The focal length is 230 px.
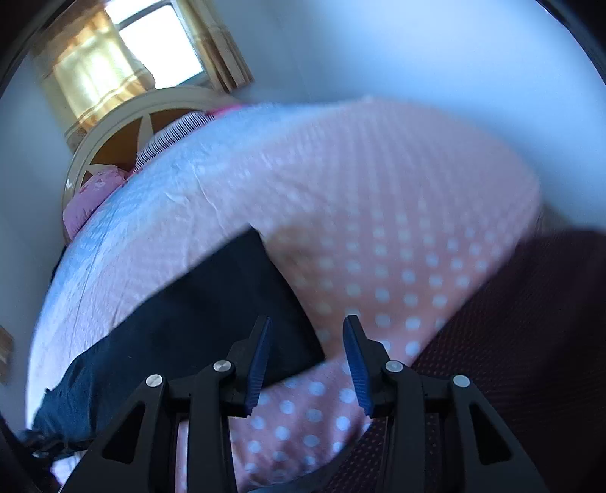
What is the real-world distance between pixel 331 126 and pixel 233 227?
0.914 feet

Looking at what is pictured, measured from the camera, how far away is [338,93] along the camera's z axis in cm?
137.4

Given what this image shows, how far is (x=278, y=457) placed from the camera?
0.118 meters

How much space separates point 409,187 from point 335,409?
217 millimetres

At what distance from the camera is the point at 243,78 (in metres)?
1.330

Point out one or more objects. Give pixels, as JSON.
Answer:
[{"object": "curtained window", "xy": [152, 49]}, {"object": "cream arched headboard", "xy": [125, 121]}]

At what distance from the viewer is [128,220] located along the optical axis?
0.516m

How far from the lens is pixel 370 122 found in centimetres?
35.3

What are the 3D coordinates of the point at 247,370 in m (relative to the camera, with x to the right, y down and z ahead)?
(-0.021, 0.040, 0.078)

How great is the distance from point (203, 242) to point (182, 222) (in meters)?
0.113

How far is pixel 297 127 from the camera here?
1.445 ft

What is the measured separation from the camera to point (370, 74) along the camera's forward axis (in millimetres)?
1014

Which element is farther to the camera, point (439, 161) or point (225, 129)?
point (225, 129)

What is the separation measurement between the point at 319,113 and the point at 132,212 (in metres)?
0.594

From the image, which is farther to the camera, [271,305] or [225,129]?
[225,129]

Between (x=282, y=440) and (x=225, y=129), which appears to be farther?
(x=225, y=129)

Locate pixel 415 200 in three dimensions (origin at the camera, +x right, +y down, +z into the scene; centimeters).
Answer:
(11.0, -6.0, 20.5)

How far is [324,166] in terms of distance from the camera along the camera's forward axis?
28.5 cm
